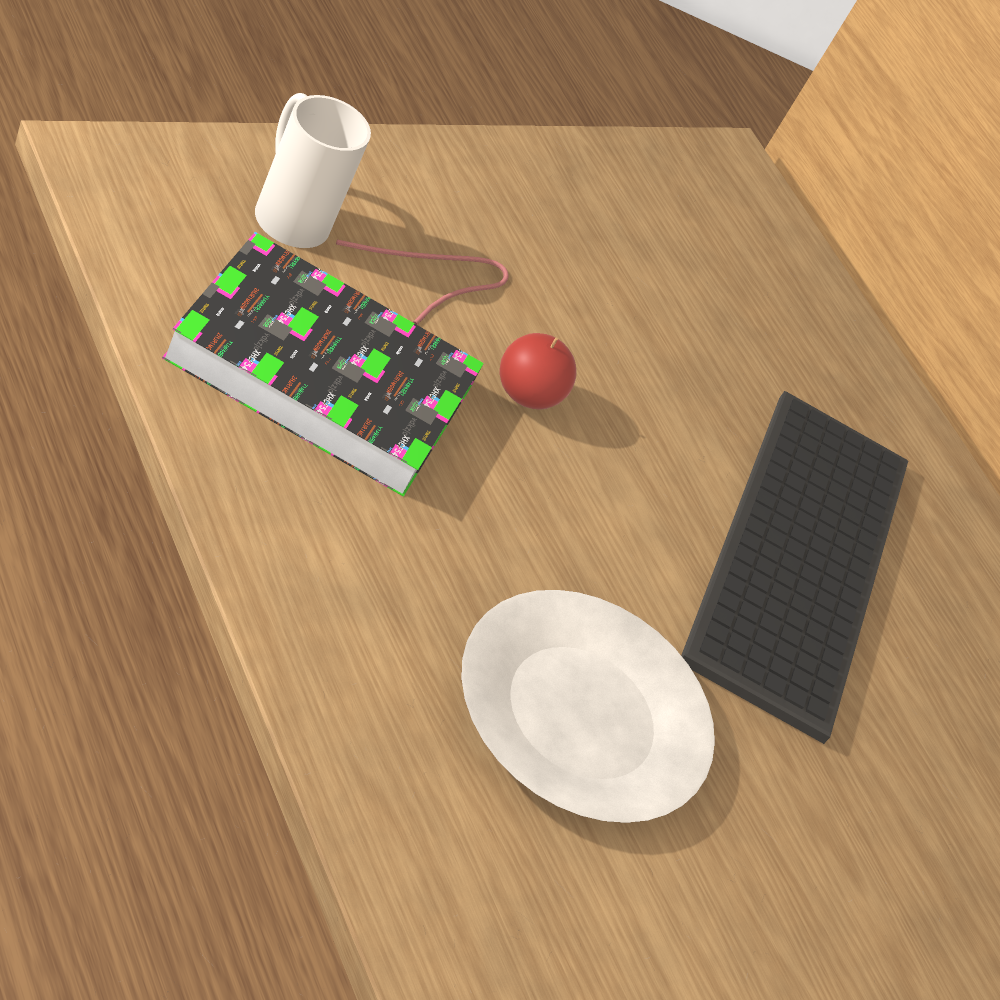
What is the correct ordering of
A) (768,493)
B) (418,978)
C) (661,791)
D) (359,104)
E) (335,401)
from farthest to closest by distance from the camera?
(359,104), (768,493), (335,401), (661,791), (418,978)

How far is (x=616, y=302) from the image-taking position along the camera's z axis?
173.5cm

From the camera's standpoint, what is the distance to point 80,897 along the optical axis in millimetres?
2147

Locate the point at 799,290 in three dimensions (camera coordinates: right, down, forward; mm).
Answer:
(292, -204, 1856)

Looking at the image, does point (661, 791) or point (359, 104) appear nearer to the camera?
point (661, 791)

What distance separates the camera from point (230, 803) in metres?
2.30

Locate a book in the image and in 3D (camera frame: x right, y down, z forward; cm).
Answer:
[324,362], at (-13.8, -10.8, 149.2)

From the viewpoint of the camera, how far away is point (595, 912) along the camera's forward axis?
4.259ft

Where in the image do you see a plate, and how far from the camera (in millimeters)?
(588, 706), 1408 millimeters

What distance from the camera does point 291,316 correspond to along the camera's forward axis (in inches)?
59.48

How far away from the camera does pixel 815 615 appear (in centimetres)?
154.4

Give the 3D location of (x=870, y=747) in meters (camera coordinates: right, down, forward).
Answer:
(0.292, 0.195, 1.497)

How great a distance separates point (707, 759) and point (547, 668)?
0.14 meters

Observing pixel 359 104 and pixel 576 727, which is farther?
pixel 359 104

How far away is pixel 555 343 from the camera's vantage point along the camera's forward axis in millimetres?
1562

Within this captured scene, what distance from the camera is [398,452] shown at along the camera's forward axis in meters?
1.46

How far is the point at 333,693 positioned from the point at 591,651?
218 mm

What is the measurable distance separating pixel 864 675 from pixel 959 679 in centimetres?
9.6

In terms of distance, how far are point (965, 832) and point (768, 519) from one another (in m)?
0.30
